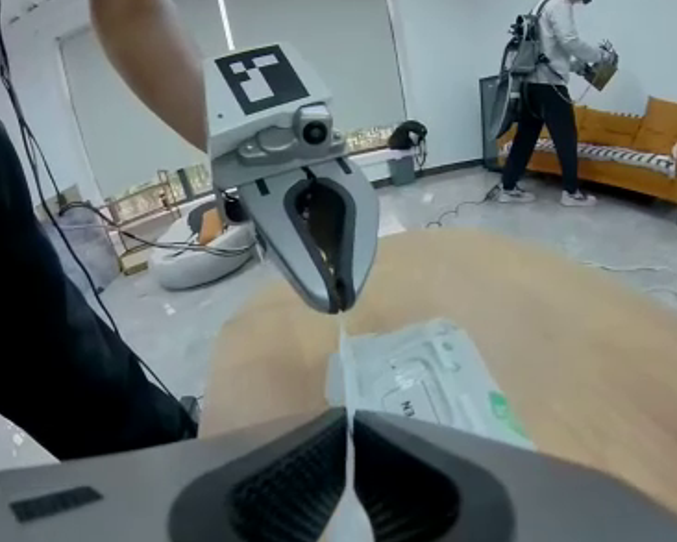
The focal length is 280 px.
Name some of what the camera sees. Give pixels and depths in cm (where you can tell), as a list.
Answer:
- person (557,76): 121.8 cm
- orange sofa (648,147)

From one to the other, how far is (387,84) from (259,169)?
10.976 ft

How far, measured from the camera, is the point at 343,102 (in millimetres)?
2767

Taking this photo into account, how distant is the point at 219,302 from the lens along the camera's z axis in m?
1.501

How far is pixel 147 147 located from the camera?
237.8 cm

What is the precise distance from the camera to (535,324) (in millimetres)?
242

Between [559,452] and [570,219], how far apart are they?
1.917 meters

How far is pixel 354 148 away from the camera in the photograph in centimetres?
303.5

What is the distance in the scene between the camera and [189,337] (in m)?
1.288

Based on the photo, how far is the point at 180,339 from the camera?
1288mm

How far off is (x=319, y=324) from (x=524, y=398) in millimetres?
241

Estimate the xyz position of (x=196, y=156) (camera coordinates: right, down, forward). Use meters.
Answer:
(-1.443, -1.165, 2.571)

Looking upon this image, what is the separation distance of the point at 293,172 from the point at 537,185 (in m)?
2.715

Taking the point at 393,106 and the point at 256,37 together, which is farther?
the point at 393,106

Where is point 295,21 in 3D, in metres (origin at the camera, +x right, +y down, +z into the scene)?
(-0.471, -2.549, 2.278)

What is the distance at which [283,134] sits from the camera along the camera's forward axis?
183 millimetres

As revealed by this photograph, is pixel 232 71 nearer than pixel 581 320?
Yes

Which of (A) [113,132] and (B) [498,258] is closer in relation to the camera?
(B) [498,258]
